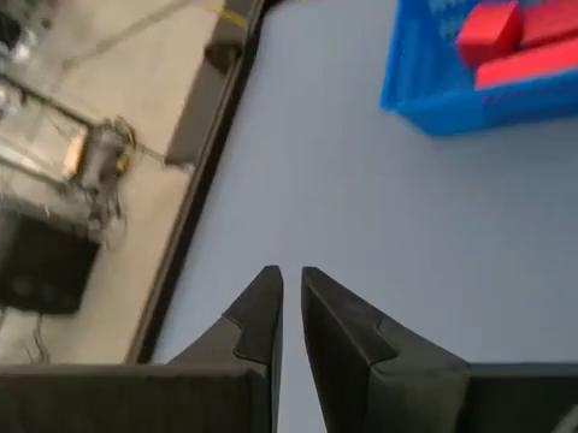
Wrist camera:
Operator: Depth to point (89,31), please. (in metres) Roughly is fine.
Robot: Along the camera's viewing axis, point (89,31) is 4.03 m out.
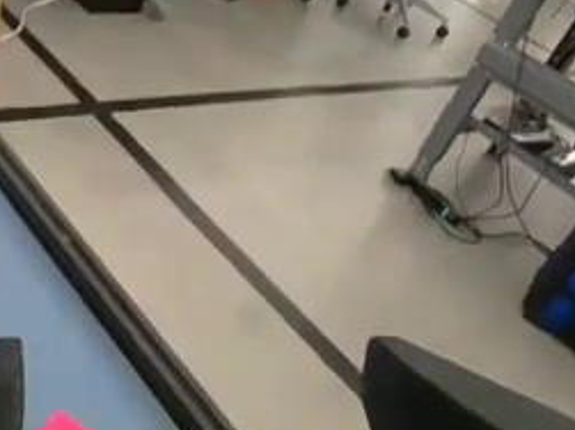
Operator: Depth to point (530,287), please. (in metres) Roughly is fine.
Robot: Along the camera's viewing axis, point (530,287) is 2.49 m out.
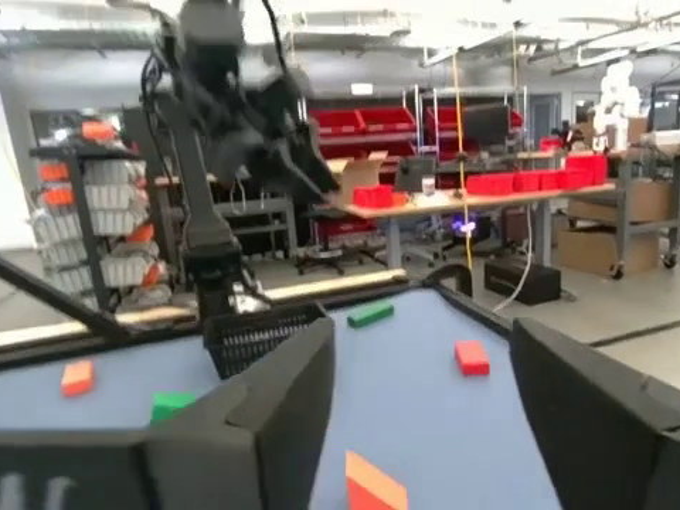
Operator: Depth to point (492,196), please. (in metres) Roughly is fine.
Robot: Along the camera's viewing axis, point (492,196) is 2.74 m out.
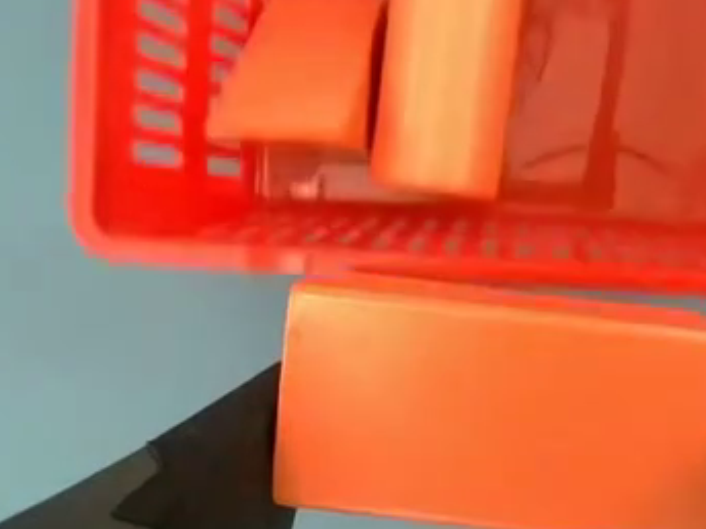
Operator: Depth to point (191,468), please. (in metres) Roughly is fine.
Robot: Along the camera's viewing axis, point (191,468) is 0.07 m out.
